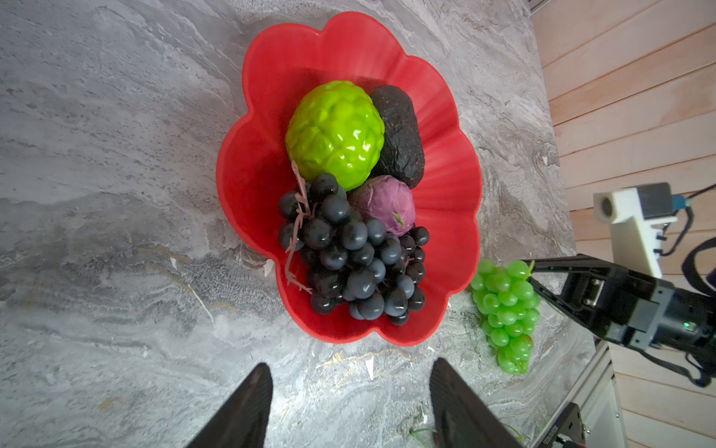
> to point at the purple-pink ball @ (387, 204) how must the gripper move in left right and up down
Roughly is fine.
Right 3 cm; up 2 cm
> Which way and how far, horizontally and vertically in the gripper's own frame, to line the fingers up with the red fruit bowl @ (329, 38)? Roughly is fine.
Left 1 cm; up 13 cm
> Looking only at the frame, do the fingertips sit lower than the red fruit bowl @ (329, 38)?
Yes
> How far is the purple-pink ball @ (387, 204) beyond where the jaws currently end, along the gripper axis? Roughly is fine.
12 cm
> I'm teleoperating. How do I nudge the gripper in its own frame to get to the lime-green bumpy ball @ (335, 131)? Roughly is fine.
Left 1 cm; up 7 cm; forward 11 cm
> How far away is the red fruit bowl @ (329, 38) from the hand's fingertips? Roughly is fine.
22 cm
